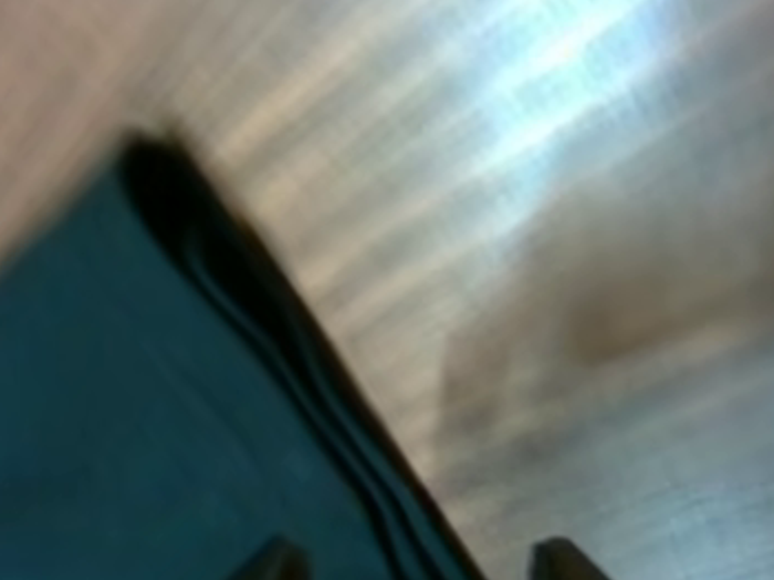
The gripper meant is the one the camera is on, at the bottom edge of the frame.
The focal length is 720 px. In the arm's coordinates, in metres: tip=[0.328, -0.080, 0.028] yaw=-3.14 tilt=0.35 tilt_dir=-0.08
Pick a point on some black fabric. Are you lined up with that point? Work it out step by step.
Black fabric: pixel (124, 428)
Spot straight below the gripper: (490, 428)
Gap right in the picture ≈ -0.083 m
Gap up in the picture ≈ -0.018 m
Picture right, in the arm's axes = (cos(yaw), sin(yaw)) = (cos(-3.14), sin(-3.14)) = (-1.000, -0.002)
Picture up, in the arm's axes = (-sin(yaw), cos(yaw)) = (0.002, -1.000)
Move = gap right × picture right + gap up × picture up = -0.083 × (-1.000, -0.002) + (-0.018) × (0.002, -1.000) = (0.083, 0.018) m
Goal = tip + move = (0.328, -0.080) + (0.083, 0.018) = (0.411, -0.062) m
Length of the move = √(0.083² + 0.018²) = 0.085 m
Lined up (within 0.02 m)? 0.085 ≥ 0.02, so no
